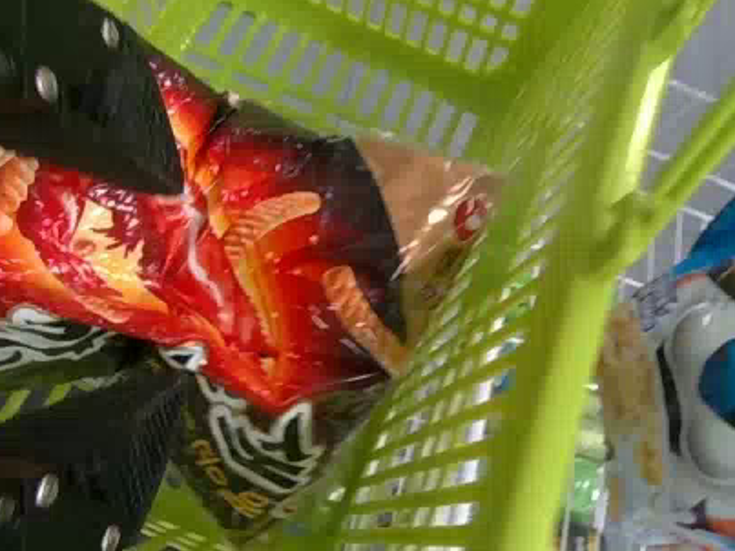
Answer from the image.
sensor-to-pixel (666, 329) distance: 44 cm
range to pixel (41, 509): 13 cm
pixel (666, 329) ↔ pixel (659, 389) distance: 4 cm
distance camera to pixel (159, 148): 17 cm
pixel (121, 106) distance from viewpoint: 16 cm
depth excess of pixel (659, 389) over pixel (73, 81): 29 cm
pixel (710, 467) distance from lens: 39 cm
